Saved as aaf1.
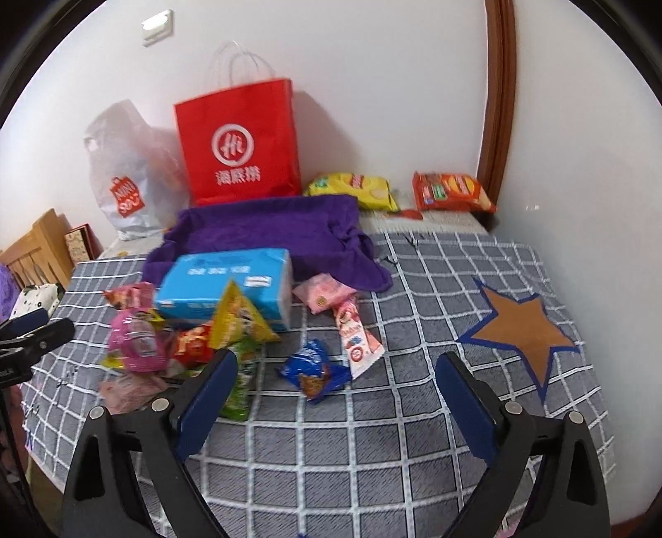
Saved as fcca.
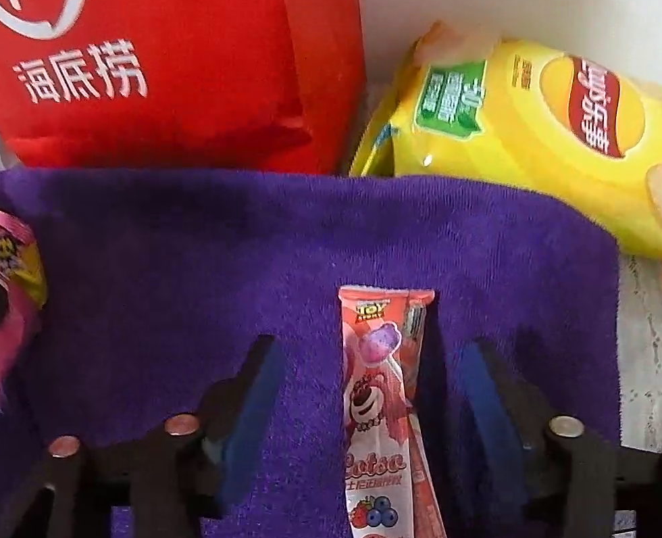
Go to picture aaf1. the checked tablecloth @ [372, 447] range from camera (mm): 177
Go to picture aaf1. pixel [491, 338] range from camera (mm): 247
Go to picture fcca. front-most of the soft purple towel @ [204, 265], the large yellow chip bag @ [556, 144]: large yellow chip bag
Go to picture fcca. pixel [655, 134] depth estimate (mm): 153
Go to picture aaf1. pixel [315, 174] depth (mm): 564
